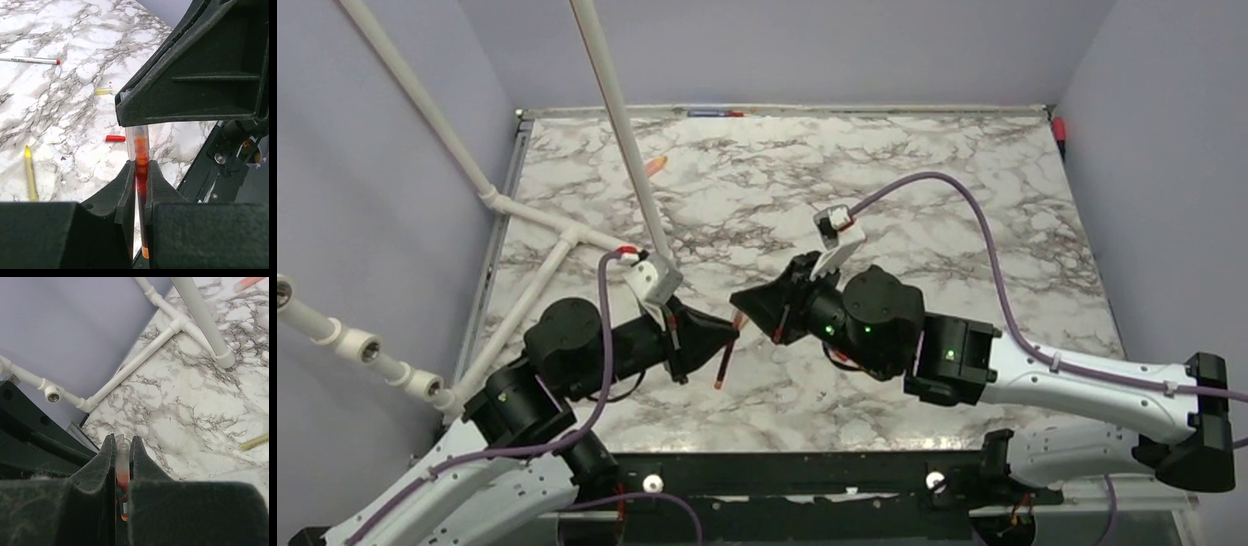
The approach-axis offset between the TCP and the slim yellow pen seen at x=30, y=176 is 10.1 centimetres.
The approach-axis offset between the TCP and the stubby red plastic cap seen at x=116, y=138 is 20.9 centimetres.
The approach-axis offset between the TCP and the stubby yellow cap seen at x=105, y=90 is 32.9 centimetres.
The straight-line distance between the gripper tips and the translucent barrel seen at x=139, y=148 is 1.7 centimetres.
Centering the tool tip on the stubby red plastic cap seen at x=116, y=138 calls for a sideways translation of 6.9 centimetres left.
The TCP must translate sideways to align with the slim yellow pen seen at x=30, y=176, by 19.8 centimetres left.
